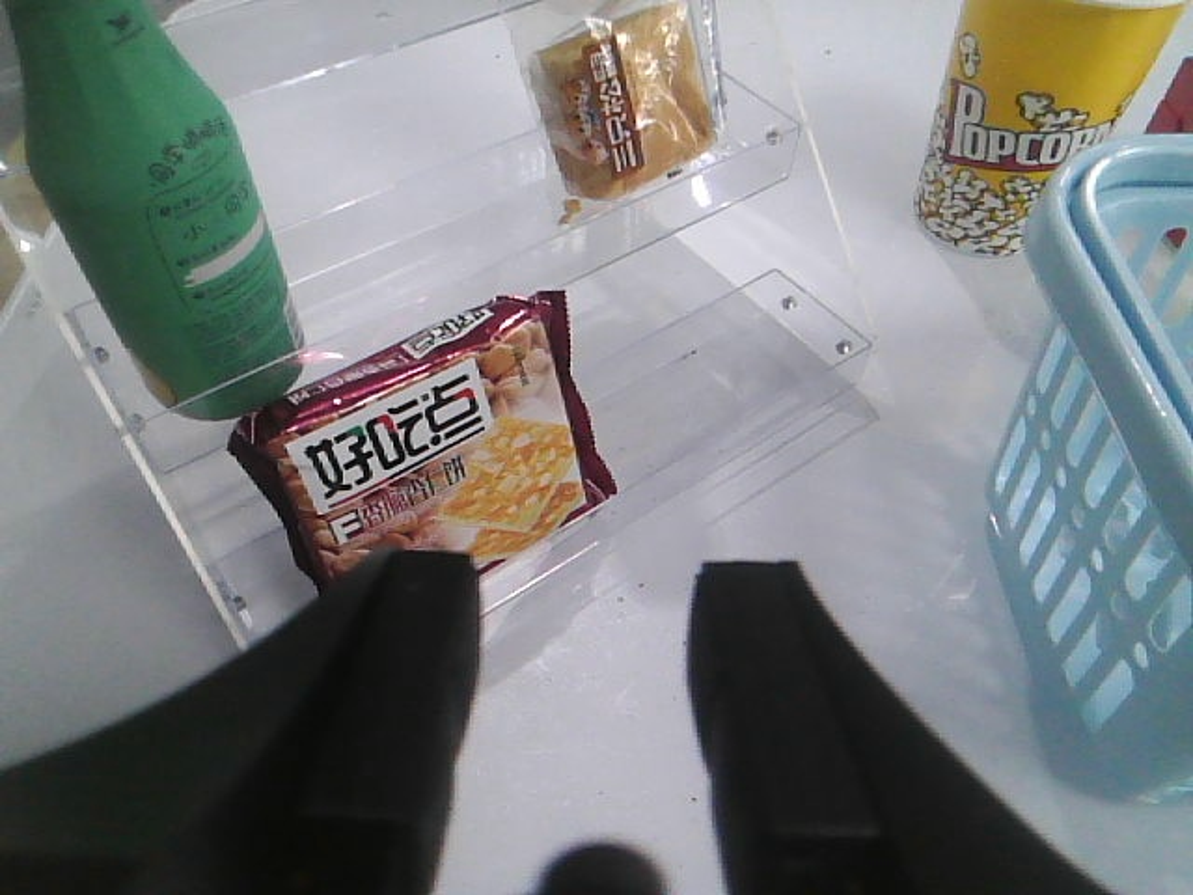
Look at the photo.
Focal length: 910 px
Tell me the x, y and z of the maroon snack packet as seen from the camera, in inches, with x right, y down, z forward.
-2.4, 0.6, 14.8
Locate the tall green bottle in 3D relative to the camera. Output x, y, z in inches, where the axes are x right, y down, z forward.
-5.6, -2.9, 11.3
